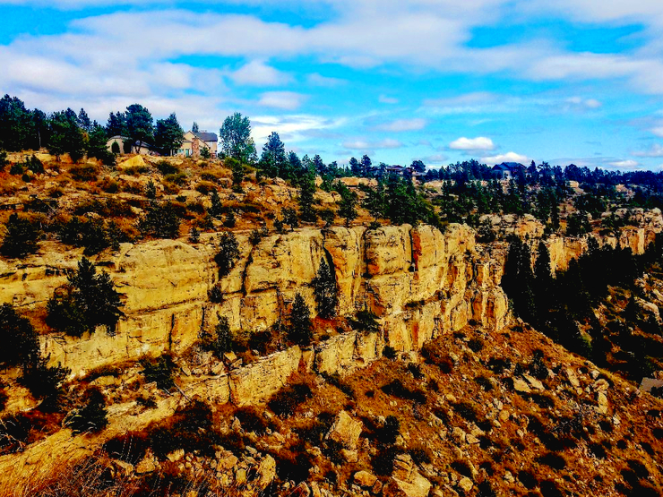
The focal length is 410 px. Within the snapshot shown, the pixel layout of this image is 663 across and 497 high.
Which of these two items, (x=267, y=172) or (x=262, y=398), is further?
(x=267, y=172)

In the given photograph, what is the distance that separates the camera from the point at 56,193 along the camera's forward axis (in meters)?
42.0

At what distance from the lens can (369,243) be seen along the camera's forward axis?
141ft

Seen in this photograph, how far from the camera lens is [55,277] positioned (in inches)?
1080

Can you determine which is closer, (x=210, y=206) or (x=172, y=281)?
(x=172, y=281)

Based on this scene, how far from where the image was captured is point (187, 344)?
30883mm

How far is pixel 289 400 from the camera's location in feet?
100

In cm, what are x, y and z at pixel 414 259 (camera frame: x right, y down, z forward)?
(963, 125, 4662)

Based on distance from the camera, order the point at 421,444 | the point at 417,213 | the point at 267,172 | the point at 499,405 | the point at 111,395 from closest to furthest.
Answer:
the point at 111,395 → the point at 421,444 → the point at 499,405 → the point at 417,213 → the point at 267,172

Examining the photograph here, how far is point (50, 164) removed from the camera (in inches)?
1952

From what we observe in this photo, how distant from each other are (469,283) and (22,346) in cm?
4622

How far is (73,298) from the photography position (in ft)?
87.1

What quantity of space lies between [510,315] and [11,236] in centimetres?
5144

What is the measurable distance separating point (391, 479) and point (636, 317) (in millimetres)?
54339

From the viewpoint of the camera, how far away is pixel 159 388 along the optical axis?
87.6 ft

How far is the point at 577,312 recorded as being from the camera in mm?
57555

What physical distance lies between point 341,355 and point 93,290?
20205 millimetres

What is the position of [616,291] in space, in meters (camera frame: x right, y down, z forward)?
(47.83, 7.21, 66.82)

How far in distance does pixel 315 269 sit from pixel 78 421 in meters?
22.5

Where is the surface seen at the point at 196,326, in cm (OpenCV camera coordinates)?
(-1040, 604, 3161)

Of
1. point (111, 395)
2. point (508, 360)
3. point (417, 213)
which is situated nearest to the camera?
point (111, 395)

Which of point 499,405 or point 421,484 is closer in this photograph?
point 421,484

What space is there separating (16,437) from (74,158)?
42.1 meters
